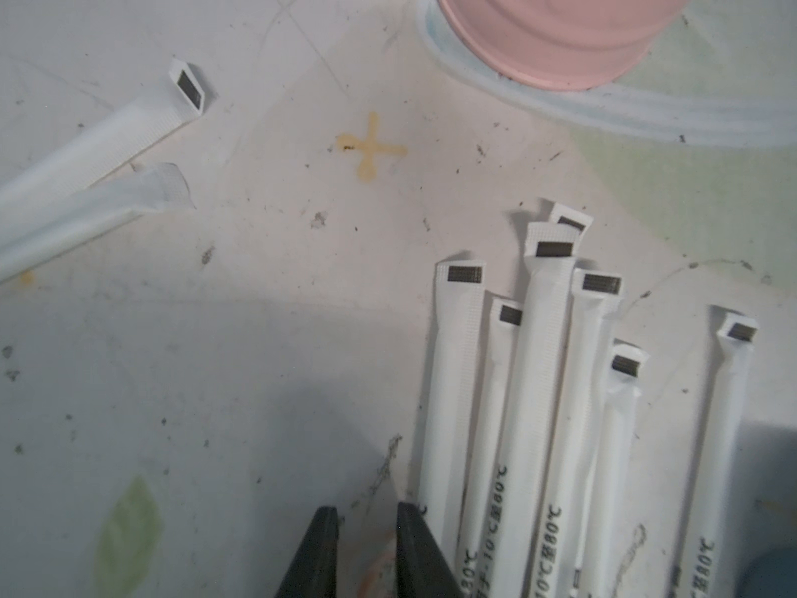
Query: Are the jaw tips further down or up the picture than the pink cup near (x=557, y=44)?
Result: down
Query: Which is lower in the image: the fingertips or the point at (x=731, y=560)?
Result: the point at (x=731, y=560)
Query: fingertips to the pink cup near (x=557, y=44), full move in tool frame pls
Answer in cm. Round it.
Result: right by 6 centimeters, up by 11 centimeters, forward by 7 centimeters
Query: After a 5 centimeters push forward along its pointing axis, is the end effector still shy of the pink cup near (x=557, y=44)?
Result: yes
